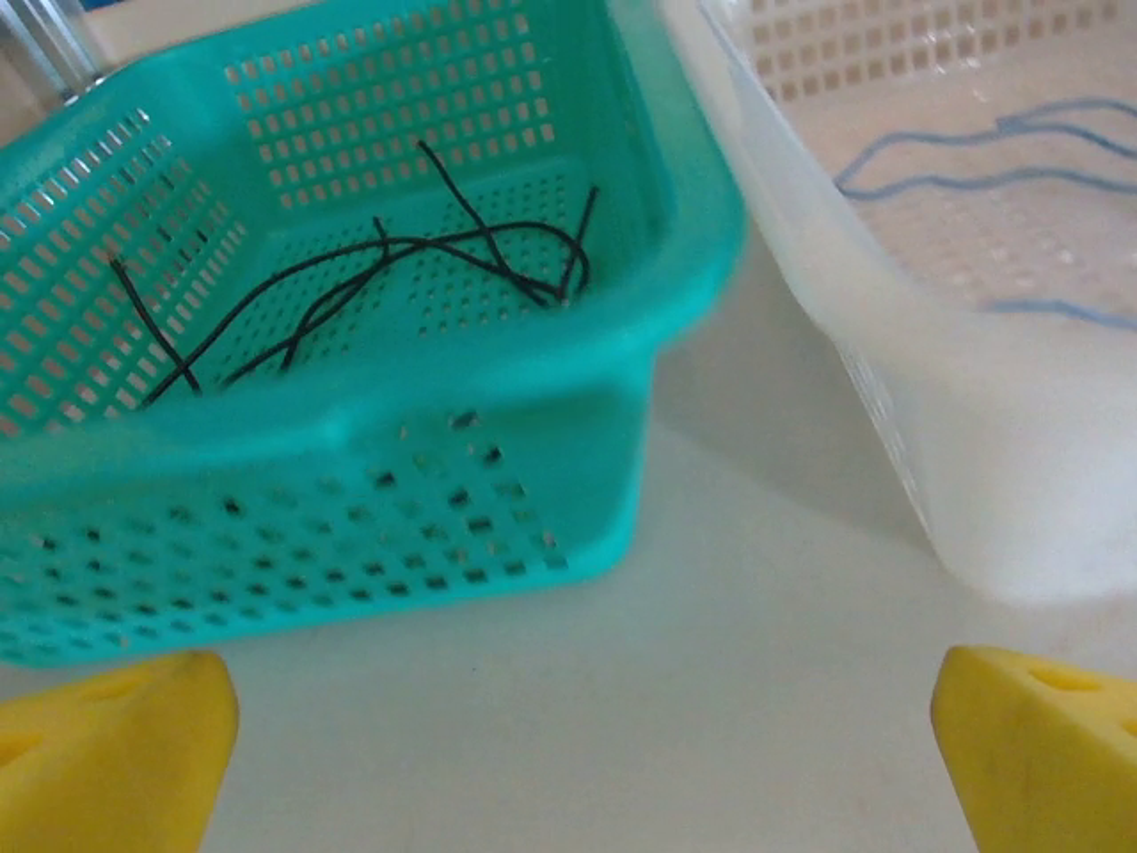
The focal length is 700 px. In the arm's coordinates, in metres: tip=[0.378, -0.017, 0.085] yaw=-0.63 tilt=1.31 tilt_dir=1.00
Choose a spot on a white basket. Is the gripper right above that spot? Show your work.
White basket: at (1004, 413)
Where the gripper would land: below the picture
Gap right in the picture ≈ 0.052 m
Gap up in the picture ≈ 0.010 m
Picture right, in the arm's axes = (cos(yaw), sin(yaw)) = (cos(-0.63), sin(-0.63)) = (0.808, -0.589)
Picture up, in the arm's axes = (-sin(yaw), cos(yaw)) = (0.589, 0.808)
Move = gap right · picture right + gap up · picture up = 0.052 · (0.808, -0.589) + 0.010 · (0.589, 0.808) = (0.048, -0.023) m
New position = tip + move = (0.378, -0.017) + (0.048, -0.023) = (0.426, -0.040) m
Length of the move = √(0.048² + (-0.023)²) = 0.053 m
Lined up (within 0.02 m)? 0.053 ≥ 0.02, so no
